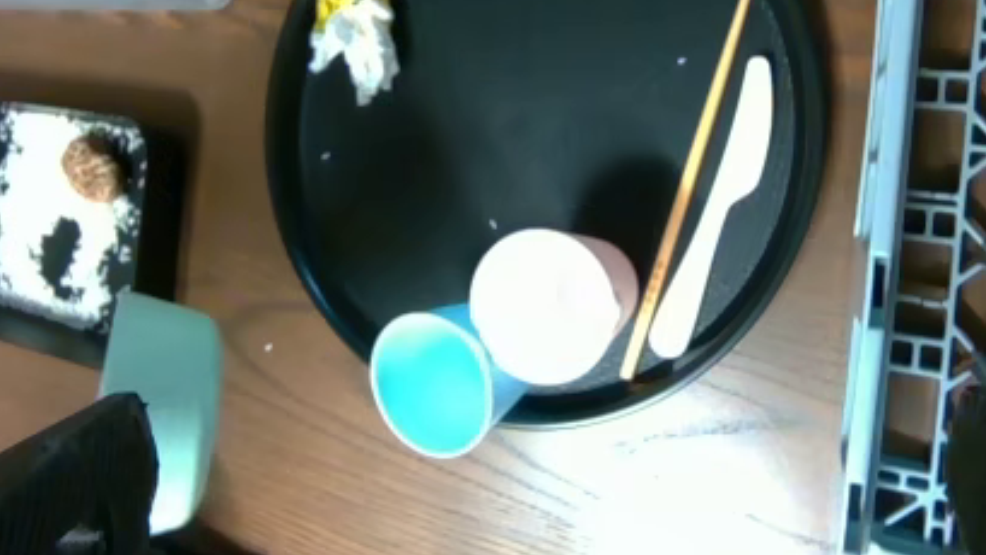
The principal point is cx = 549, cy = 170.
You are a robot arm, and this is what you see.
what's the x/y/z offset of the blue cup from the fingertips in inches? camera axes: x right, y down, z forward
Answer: (-2.2, 3.4, 13.0)
